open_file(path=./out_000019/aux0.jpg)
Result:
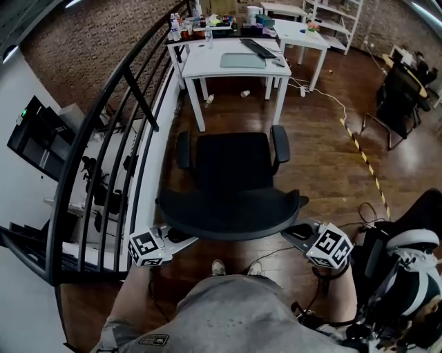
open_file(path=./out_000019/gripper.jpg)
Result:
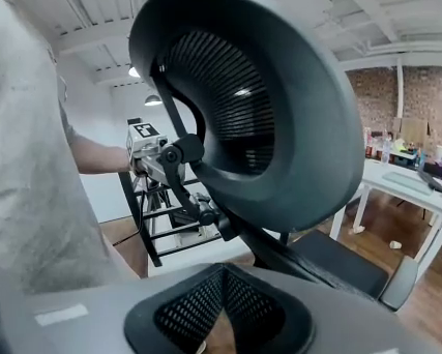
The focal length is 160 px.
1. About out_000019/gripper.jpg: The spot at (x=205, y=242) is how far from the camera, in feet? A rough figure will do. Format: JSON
{"result_ft": 4}
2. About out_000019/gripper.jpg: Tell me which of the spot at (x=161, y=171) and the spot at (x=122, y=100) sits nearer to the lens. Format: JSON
{"result": "spot at (x=161, y=171)"}
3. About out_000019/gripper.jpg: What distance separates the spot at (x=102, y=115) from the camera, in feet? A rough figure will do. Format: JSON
{"result_ft": 13}
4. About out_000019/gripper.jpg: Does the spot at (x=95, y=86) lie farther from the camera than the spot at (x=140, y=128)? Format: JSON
{"result": true}
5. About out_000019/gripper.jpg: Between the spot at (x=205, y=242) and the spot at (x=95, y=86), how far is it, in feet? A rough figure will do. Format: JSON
{"result_ft": 15}
